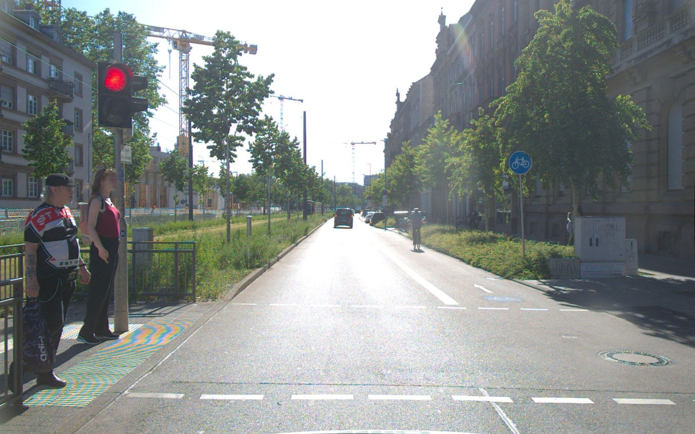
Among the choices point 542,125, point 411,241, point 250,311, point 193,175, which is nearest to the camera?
point 250,311

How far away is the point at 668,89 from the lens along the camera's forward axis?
61.8 feet

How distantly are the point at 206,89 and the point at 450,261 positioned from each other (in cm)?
935

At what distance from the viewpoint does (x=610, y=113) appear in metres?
16.3

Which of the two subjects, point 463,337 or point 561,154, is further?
point 561,154

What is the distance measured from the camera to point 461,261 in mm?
19722

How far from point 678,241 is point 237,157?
45.7 feet

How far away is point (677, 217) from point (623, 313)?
11.3 metres

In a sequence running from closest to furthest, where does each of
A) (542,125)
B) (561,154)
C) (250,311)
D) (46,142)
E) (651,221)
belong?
(250,311)
(561,154)
(542,125)
(651,221)
(46,142)

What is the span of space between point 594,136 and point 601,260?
3.34 meters

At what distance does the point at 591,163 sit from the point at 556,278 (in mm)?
3256

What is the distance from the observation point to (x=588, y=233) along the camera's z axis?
14.6m

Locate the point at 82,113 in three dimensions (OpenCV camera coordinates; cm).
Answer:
(-2575, -911, 5560)

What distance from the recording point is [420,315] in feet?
29.6

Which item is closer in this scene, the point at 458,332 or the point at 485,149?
the point at 458,332

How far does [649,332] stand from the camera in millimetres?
7946

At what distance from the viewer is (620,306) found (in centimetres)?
994

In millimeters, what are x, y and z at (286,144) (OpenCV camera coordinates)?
(-3025, -3003, 26523)

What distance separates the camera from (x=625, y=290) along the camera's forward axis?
11614 millimetres

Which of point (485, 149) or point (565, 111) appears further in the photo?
point (485, 149)

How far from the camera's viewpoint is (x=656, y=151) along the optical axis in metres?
19.9

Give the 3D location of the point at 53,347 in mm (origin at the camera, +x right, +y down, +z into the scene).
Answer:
(-2441, 1040, 4767)

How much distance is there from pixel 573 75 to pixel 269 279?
9.35 metres
